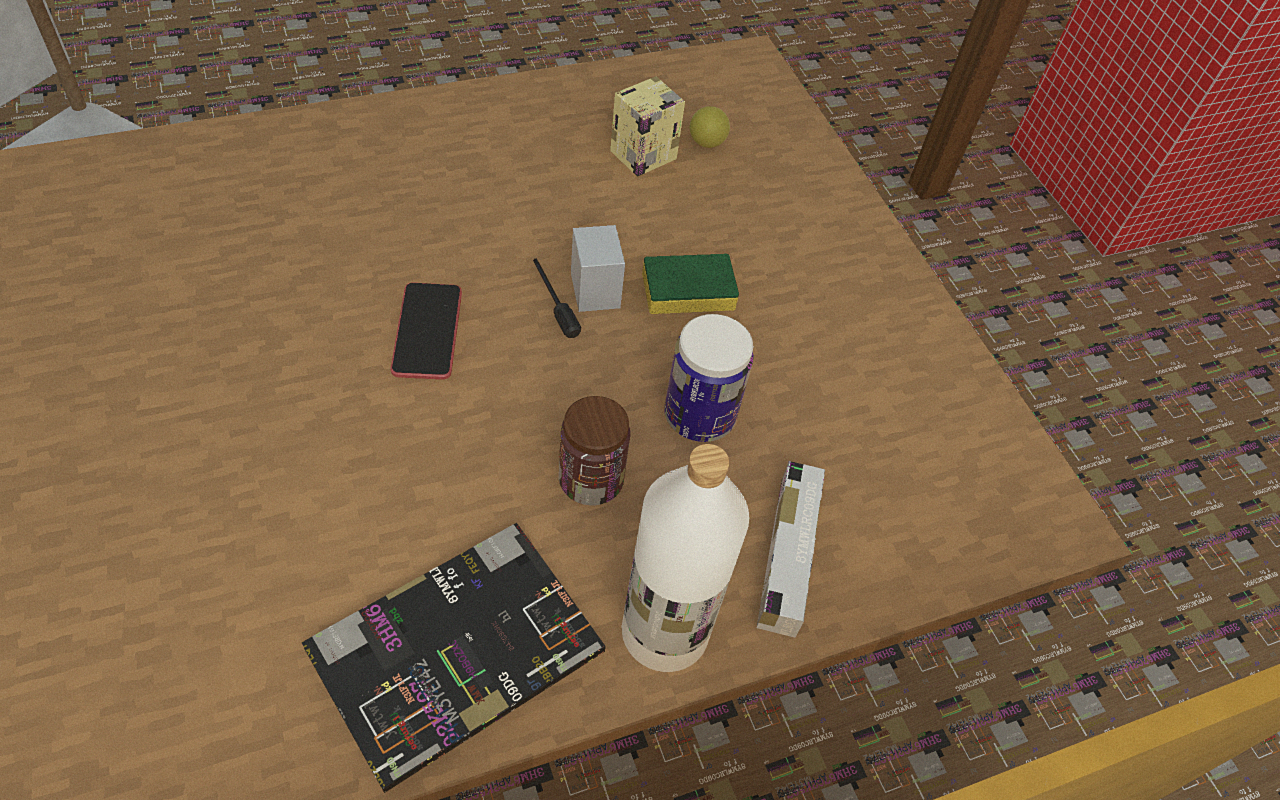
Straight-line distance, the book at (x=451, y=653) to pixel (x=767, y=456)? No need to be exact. Measured point to point, the book at (x=451, y=653) and pixel (x=767, y=456) are 0.41 m apart.
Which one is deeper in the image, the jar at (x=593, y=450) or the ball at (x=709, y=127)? Comparing the ball at (x=709, y=127) with the jar at (x=593, y=450), the object at greater depth is the ball.
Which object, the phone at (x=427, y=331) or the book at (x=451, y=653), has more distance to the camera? When the phone at (x=427, y=331) and the book at (x=451, y=653) are compared by camera distance, the farther is the phone.
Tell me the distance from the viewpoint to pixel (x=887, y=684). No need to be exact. Relative to the camera, pixel (x=887, y=684) sits at a depth of 1.99 m.
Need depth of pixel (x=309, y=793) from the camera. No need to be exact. Judging by eye, pixel (x=309, y=793) is 0.91 m from the camera.
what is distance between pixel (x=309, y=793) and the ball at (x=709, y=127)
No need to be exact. Pixel (x=309, y=793) and the ball at (x=709, y=127) are 0.97 m apart.
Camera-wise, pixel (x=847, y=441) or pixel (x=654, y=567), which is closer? Between pixel (x=654, y=567) and pixel (x=847, y=441), the nearer to the camera turns out to be pixel (x=654, y=567).
